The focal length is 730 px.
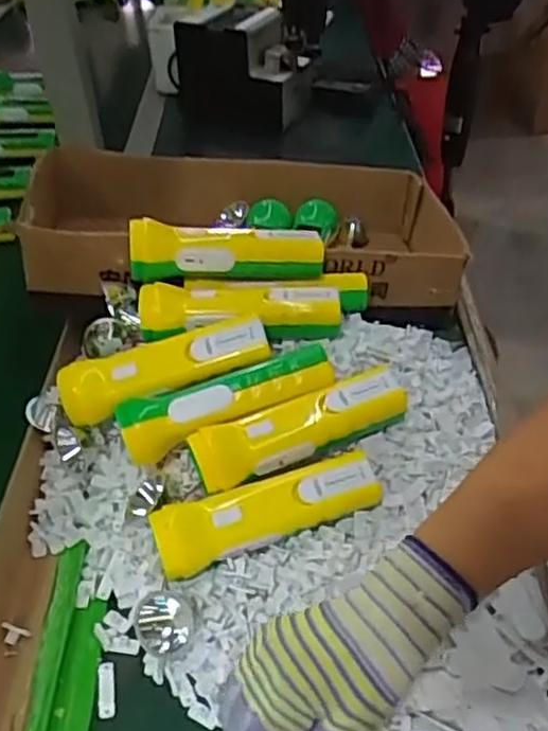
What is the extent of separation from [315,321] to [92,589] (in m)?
0.272

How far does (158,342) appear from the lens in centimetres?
57.7

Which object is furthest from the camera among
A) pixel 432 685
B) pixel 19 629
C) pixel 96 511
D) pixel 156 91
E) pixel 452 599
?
pixel 156 91

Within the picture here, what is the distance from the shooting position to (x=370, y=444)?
0.562 meters

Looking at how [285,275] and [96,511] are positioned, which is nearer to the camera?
[96,511]

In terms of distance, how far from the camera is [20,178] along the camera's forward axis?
108.2cm

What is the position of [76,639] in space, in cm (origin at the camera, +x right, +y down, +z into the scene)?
(-13.6, 19.0, 49.6)

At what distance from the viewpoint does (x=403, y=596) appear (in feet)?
1.221

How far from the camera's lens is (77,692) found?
0.467m

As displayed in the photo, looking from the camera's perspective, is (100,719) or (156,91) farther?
(156,91)

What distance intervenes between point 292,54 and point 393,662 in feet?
3.454

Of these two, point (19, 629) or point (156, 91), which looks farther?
point (156, 91)

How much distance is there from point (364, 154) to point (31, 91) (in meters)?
0.594

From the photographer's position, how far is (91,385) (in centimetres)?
57.1

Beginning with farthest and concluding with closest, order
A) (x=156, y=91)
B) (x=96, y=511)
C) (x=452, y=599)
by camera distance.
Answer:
(x=156, y=91), (x=96, y=511), (x=452, y=599)

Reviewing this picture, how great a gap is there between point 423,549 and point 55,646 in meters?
0.268

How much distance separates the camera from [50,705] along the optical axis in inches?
18.11

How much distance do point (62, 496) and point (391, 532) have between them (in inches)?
10.28

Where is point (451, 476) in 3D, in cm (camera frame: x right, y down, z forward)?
(13.2, 8.3, 53.7)

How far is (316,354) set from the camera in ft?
1.818

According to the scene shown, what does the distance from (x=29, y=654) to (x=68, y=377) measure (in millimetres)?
205

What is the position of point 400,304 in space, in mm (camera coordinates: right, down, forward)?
(126, -60, 730)

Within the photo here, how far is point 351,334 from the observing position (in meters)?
0.620
